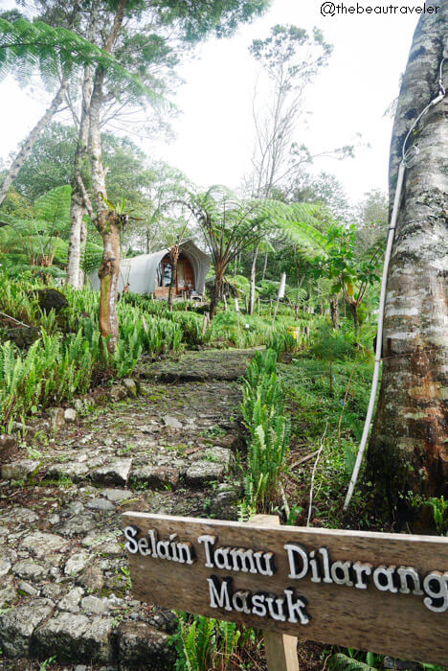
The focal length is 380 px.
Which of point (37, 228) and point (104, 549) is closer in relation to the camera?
point (104, 549)

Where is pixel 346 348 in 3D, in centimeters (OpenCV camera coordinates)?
(117, 12, 360)

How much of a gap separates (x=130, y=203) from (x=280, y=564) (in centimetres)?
2050

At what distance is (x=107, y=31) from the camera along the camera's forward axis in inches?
396

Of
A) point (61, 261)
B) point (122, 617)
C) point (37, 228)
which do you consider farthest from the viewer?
point (61, 261)

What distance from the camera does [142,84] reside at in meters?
4.59

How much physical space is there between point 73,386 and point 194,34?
1087 centimetres

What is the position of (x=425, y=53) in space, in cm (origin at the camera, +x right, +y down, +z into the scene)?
(100, -140, 187)

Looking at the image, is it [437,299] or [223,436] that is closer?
[437,299]

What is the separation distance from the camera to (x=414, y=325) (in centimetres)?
159

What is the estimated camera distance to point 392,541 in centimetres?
71

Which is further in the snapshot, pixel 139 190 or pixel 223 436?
pixel 139 190

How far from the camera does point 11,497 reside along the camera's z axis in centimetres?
209

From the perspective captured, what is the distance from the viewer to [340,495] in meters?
1.73

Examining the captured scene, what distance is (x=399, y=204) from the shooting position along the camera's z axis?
182cm

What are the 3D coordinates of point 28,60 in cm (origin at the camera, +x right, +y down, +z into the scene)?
(-216, -303, 414)

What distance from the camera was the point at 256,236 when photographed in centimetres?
873

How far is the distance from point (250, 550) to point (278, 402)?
171cm

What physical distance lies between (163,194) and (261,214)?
9.67ft

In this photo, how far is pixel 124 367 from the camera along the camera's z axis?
3.66 metres

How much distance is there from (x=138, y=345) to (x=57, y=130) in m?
23.0

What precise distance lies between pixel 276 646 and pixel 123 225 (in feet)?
12.3

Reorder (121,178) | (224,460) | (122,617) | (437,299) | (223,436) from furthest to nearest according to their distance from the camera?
1. (121,178)
2. (223,436)
3. (224,460)
4. (437,299)
5. (122,617)
